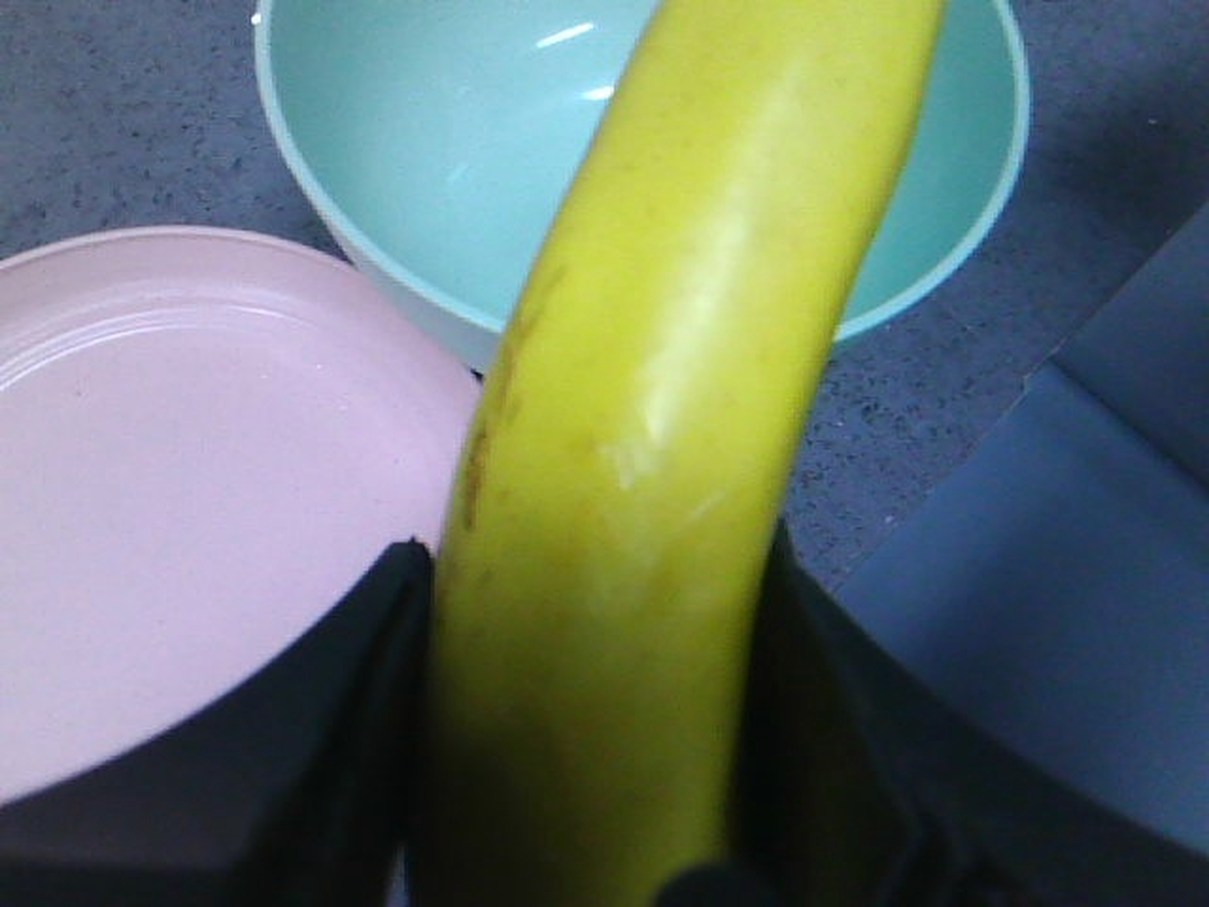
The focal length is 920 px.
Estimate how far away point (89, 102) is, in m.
0.331
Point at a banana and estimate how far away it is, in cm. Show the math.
Position in the image: (652, 378)
Opposite edges: (482, 402), (786, 480)
Span in pixels = √((786 - 482)² + (480 - 402)²) = 314 px
Real span ≈ 3.6 cm
Depth = focal length · real span / span in pixels = 920 · 3.6 / 314 = 10.5 cm
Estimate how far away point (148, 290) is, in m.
0.284
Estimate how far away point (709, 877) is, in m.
0.071
